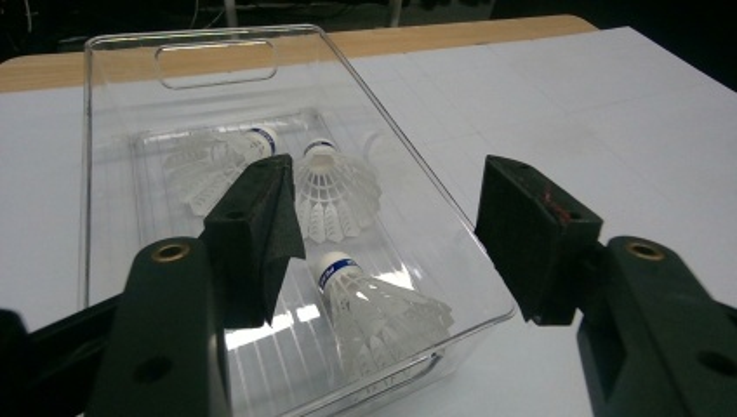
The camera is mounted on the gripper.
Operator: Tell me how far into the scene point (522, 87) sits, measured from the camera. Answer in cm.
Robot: 42.8
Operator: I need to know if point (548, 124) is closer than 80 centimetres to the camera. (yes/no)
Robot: Yes.
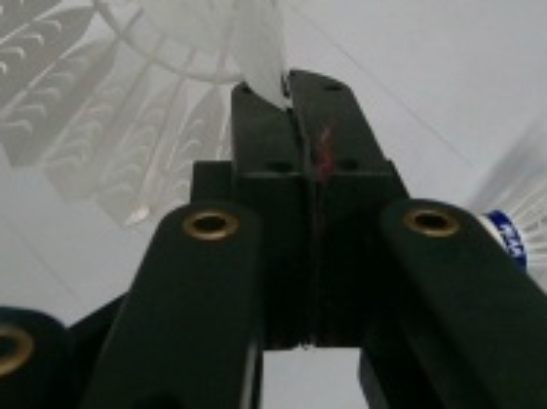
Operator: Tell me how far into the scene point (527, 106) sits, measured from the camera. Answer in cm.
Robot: 28.9
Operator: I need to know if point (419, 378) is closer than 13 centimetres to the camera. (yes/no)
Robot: Yes.
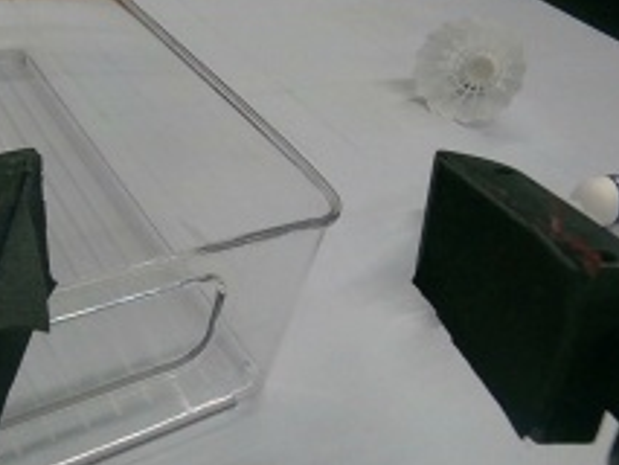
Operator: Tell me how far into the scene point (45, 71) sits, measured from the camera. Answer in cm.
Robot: 31.9
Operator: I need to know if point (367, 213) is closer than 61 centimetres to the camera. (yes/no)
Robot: Yes.
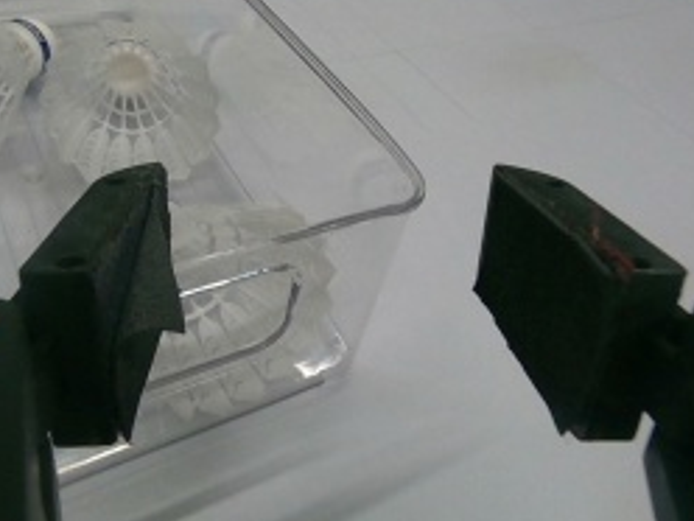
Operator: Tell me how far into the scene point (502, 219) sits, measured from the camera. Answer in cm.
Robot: 10.5
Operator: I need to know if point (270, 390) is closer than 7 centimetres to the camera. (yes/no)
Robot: No.
